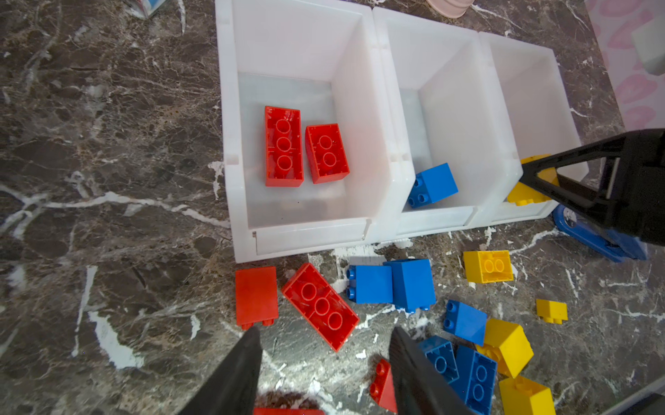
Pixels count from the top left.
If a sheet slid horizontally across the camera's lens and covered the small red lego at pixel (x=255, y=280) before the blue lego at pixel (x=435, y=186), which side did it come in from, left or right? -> left
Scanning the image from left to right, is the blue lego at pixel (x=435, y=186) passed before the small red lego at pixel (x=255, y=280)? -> no
